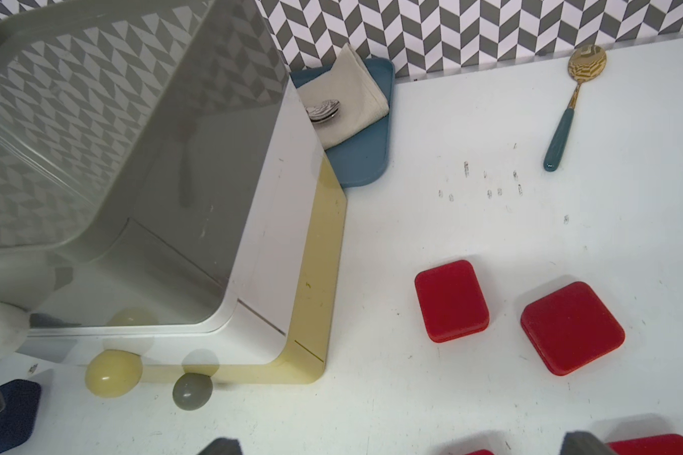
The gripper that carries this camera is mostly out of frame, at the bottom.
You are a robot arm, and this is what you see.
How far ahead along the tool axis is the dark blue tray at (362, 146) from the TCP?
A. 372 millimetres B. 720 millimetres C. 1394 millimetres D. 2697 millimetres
A. 372 millimetres
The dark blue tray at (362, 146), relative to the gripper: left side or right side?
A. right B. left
B. left
